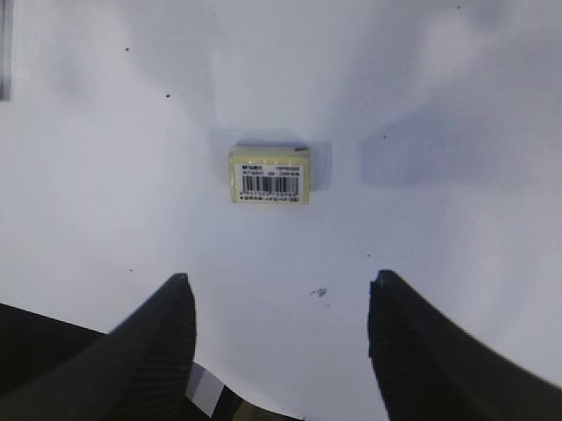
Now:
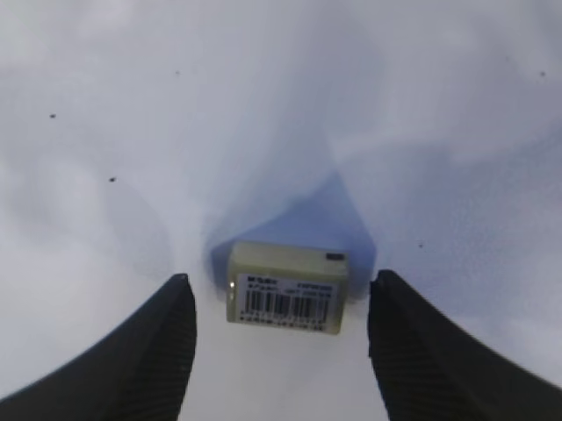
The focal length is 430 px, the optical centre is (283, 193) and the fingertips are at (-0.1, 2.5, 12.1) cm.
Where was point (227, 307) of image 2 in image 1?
[230, 190]
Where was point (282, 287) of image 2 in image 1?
[265, 171]
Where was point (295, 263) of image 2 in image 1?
[275, 154]
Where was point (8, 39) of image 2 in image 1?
out of view
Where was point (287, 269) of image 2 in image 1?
[268, 158]
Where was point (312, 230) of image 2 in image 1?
[287, 131]
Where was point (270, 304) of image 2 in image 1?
[259, 185]
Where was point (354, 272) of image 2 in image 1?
[314, 158]
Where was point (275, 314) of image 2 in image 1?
[263, 192]
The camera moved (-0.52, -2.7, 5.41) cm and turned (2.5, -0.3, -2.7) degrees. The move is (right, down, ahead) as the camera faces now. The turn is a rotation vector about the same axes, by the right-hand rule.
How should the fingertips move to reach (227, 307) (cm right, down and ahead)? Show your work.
Same point in image 1: (230, 190)
Lens distortion: small
With the camera's turn undone = (230, 190) rotated by (-2.5, 0.3, 2.7) degrees = (232, 206)
Shift in y = 206 - 307 = -101 px
Pixels from centre = 206 - 193 = 13 px
Depth = (focal length · move down - pixels from centre · move ahead) / shift = (430 · (-2.7) - 13 · 5.41) / (-101) = (-1161 - 70.33) / (-101) = -1231.33 / (-101) = 12.2 cm
Right of the camera = (x - centre x) · depth / focal length = (227 - 283) · 12.2 / 430 = -1.6 cm
Down from the camera = (y - centre y) · depth / focal length = (307 - 193) · 12.2 / 430 = 3.2 cm
Offset = (right, down, depth) - fingertips = (-1.6, 3.2, 12.2) - (-0.1, 2.5, 12.1) = (-1.5, 0.7, 0.1) cm
Between the fingers? yes
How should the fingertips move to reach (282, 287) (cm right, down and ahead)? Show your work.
Same point in image 1: (265, 171)
Lens distortion: small
With the camera's turn undone = (265, 171) rotated by (-2.5, 0.3, 2.7) degrees = (268, 189)
Shift in y = 189 - 287 = -98 px
Pixels from centre = 189 - 193 = -4 px
Depth = (focal length · move down - pixels from centre · move ahead) / shift = (430 · (-2.7) - (-4) · 5.41) / (-98) = (-1161 - (-21.64)) / (-98) = -1139.36 / (-98) = 11.6 cm
Right of the camera = (x - centre x) · depth / focal length = (282 - 283) · 11.6 / 430 = 0.0 cm
Down from the camera = (y - centre y) · depth / focal length = (287 - 193) · 11.6 / 430 = 2.5 cm
Offset = (right, down, depth) - fingertips = (0.0, 2.5, 11.6) - (-0.1, 2.5, 12.1) = (0.1, 0.0, -0.5) cm
Between the fingers? yes
